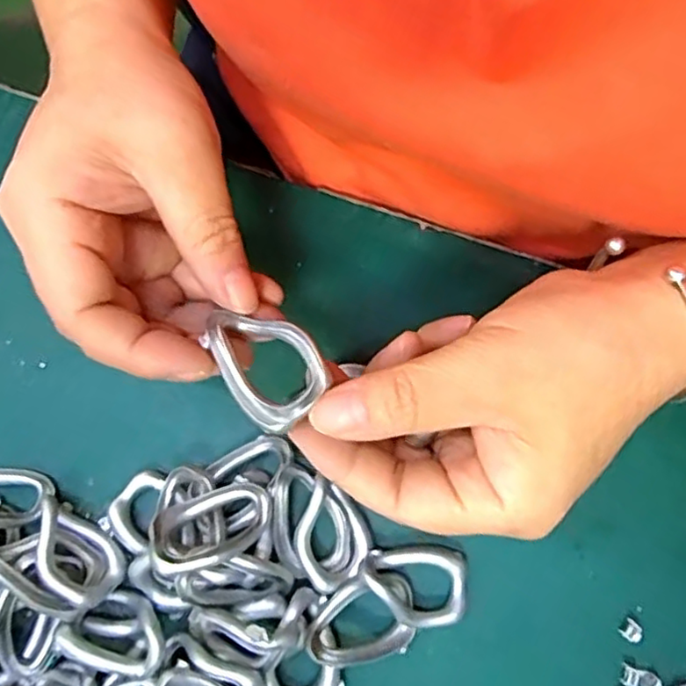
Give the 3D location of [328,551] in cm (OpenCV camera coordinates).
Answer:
(-0.6, 8.5, 27.0)

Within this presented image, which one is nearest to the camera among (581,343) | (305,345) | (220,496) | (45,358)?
(581,343)

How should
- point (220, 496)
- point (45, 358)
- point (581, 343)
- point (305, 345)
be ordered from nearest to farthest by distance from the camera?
point (581, 343)
point (305, 345)
point (220, 496)
point (45, 358)

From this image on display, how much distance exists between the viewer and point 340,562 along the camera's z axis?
0.874ft

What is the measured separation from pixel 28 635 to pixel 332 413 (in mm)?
170

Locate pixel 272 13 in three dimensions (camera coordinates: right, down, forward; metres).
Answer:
(-0.022, -0.103, 0.198)

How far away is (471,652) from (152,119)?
23.3 centimetres

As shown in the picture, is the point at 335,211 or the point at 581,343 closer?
the point at 581,343

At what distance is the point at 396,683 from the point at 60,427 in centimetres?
17.7

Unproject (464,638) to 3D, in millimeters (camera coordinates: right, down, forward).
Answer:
(50, 120, 266)

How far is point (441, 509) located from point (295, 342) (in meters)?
0.07

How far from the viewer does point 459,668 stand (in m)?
0.27

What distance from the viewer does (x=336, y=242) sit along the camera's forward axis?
0.965ft

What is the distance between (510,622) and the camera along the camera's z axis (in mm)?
267

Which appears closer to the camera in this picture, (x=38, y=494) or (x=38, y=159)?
(x=38, y=159)

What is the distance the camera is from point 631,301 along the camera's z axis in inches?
7.26

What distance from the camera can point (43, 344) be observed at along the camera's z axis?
0.29 meters

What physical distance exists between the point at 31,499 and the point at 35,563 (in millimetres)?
30

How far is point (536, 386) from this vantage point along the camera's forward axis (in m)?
0.18

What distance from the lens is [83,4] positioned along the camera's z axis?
214 millimetres

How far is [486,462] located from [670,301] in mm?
71

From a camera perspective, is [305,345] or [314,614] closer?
[305,345]

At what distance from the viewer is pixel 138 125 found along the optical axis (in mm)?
193
